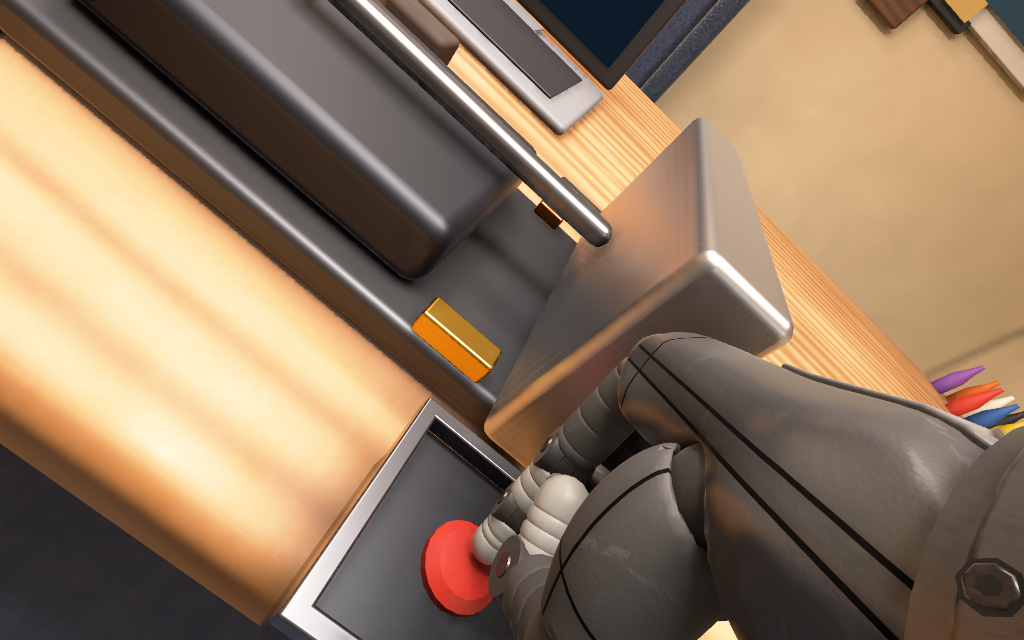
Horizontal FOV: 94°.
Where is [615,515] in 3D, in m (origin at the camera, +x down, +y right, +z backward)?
(0.030, 0.016, -0.074)

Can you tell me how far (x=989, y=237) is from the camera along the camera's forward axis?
198.7cm

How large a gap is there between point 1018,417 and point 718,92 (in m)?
1.500

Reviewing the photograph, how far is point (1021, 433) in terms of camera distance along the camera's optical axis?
1.79 inches

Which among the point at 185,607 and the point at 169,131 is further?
the point at 185,607

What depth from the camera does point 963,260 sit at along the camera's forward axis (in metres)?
2.057

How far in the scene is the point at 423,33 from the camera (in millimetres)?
411

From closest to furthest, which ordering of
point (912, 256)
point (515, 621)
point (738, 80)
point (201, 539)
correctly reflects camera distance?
point (515, 621) < point (201, 539) < point (738, 80) < point (912, 256)

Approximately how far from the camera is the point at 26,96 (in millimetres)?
190

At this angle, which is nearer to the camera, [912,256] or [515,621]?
[515,621]

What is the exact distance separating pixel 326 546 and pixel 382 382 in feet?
0.327

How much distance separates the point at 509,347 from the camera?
25.1 cm

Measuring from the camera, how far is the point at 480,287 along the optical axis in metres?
0.266

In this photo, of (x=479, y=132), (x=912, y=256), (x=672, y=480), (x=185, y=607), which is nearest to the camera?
(x=672, y=480)

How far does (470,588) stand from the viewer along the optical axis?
0.138 m

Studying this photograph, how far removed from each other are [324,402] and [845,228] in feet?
8.274

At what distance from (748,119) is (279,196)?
89.42 inches

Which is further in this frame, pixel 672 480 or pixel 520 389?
pixel 520 389

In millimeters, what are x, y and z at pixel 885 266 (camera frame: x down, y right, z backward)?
(-240, 1674, -2161)

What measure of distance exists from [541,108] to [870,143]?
2.045 m

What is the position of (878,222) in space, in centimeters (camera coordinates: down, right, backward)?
(-42.1, 158.3, -208.2)

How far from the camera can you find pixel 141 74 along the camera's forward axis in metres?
0.206

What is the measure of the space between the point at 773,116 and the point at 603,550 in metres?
2.377
